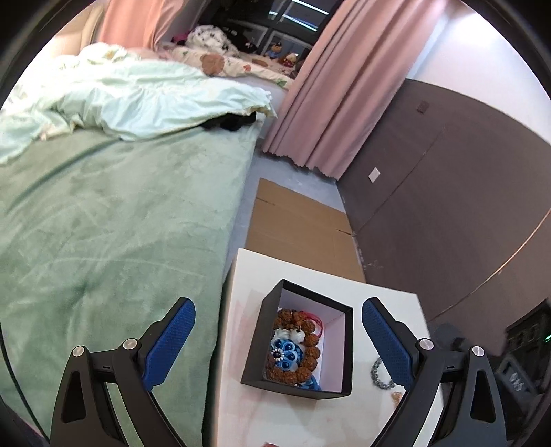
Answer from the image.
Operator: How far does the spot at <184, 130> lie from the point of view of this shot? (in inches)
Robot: 18.7 in
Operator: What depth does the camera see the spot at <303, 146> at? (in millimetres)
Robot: 1497 mm
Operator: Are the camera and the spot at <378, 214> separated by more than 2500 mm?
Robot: No
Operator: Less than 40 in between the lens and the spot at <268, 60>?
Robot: No
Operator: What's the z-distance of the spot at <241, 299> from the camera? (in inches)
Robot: 10.2 in
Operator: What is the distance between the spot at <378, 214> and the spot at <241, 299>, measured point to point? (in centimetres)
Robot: 114.2 cm
